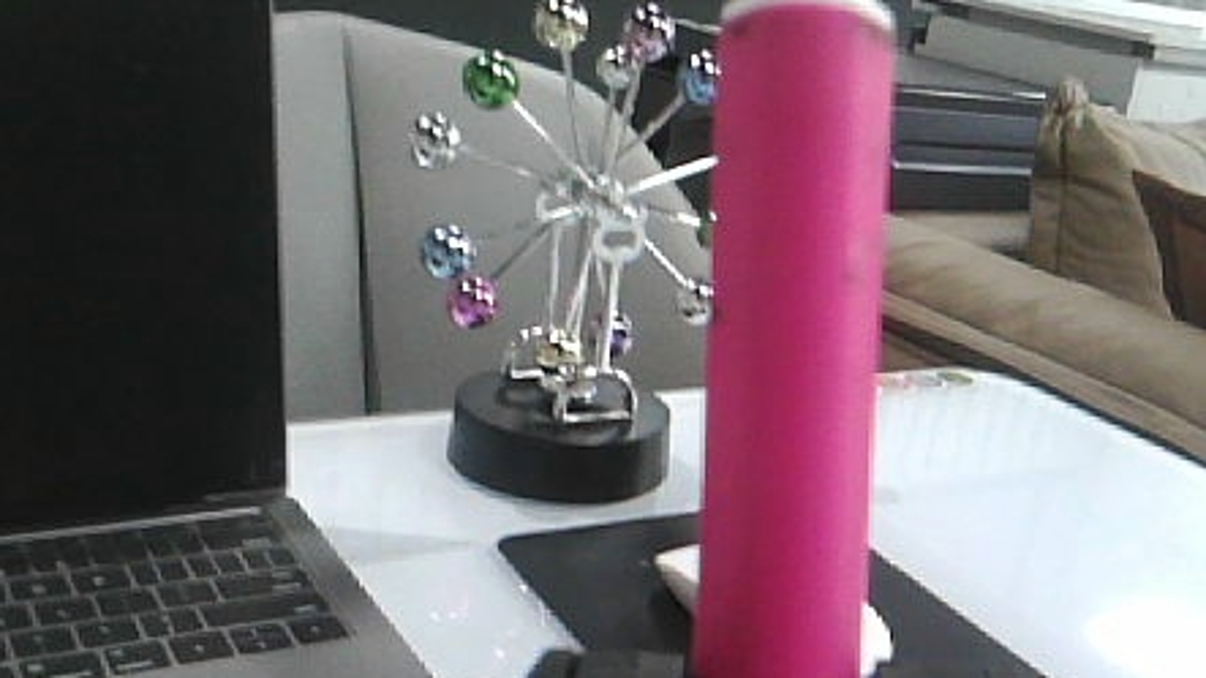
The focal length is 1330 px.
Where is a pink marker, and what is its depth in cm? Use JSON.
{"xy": [807, 47], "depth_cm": 10.2}
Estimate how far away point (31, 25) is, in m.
0.459
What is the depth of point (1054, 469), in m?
0.752
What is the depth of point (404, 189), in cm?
84.8
